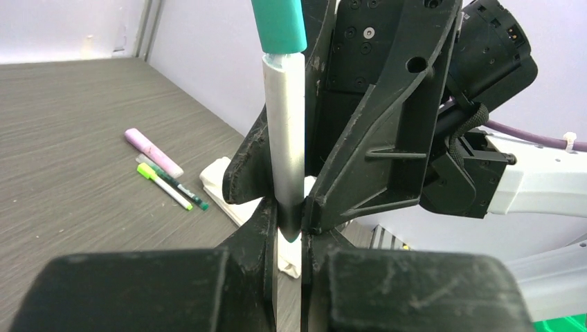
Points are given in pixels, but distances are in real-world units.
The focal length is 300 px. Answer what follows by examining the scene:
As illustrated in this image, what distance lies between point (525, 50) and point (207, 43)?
0.642m

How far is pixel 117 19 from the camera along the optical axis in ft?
2.135

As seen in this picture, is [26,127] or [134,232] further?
[26,127]

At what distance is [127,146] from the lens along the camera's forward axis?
495 millimetres

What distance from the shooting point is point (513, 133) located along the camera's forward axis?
25.4 cm

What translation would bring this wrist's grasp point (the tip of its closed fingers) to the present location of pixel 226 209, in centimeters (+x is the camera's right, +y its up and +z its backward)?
(-10.8, -5.0, -34.1)

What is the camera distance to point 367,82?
15.6 cm

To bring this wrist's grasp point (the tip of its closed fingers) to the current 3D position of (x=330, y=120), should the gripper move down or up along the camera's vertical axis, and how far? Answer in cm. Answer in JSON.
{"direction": "up", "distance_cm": 4.4}

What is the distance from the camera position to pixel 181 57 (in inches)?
28.51

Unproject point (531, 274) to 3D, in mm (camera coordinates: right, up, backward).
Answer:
(252, -112, -313)

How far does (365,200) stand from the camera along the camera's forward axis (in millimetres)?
126

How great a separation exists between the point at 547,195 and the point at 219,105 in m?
0.650

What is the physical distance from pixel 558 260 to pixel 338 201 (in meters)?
0.336

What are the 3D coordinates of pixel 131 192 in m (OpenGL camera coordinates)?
(-0.235, -0.036, -0.433)

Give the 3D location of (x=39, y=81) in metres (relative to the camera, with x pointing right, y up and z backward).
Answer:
(-0.432, 0.147, -0.504)

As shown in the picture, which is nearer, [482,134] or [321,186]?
[321,186]

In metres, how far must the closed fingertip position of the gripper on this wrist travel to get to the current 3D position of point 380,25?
0.101

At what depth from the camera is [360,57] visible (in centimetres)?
15.6

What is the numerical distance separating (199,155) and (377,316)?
57.0cm

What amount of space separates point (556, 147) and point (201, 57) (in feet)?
2.220

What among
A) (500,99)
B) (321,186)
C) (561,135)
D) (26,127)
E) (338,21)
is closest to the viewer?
(321,186)

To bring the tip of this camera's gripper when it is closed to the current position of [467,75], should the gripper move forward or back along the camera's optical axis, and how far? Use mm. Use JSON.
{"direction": "forward", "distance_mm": 51}

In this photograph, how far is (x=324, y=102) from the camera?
16.6 cm

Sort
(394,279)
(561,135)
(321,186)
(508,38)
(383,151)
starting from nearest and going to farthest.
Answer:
(394,279) → (321,186) → (383,151) → (508,38) → (561,135)

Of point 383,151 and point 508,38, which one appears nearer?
point 383,151

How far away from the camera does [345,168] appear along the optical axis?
102 mm

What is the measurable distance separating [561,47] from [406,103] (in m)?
0.509
